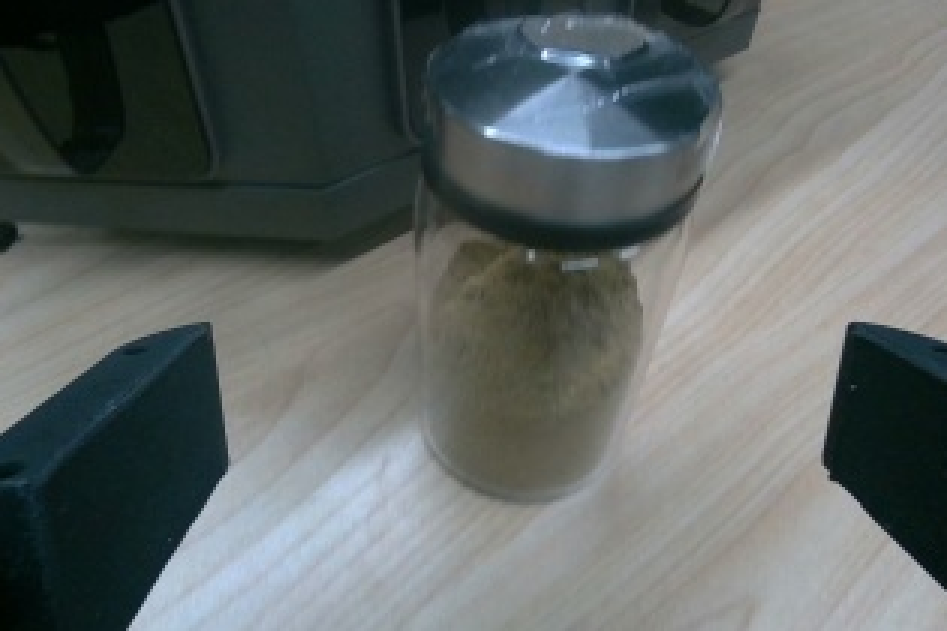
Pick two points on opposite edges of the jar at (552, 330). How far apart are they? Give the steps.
Real size ≈ 11.5 cm
Opposite edges: (537, 501), (580, 16)
Apparent size = √((580 − 537)² + (501 − 16)²) = 487 px
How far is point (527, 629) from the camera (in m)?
0.148
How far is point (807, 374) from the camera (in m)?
0.203
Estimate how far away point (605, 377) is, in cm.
14.0
